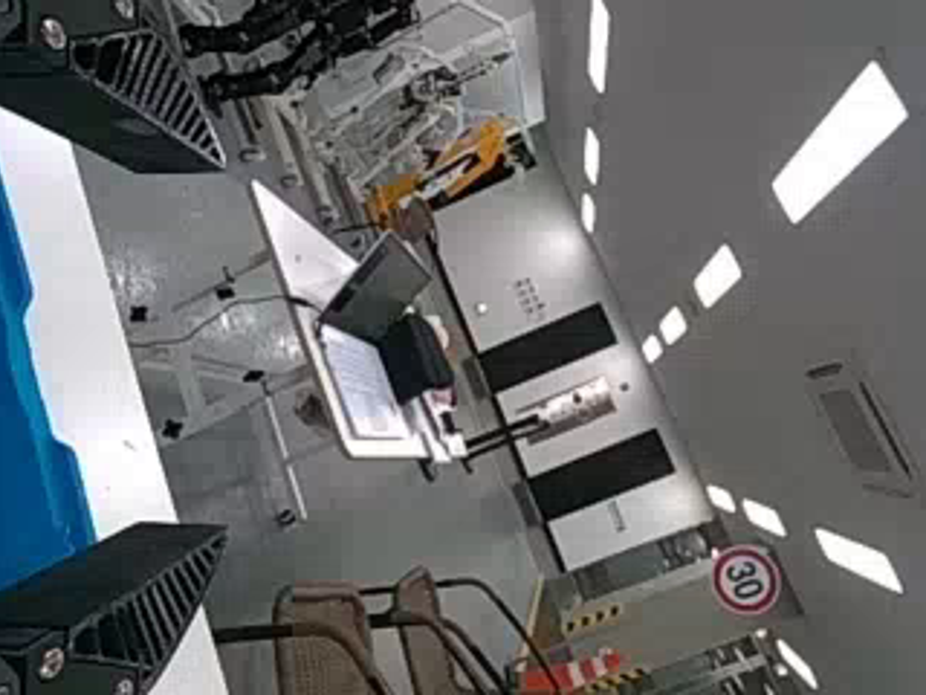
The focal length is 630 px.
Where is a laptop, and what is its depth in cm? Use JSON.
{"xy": [371, 302], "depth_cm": 137.6}
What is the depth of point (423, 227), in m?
4.909
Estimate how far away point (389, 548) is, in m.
3.314
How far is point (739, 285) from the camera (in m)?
4.835
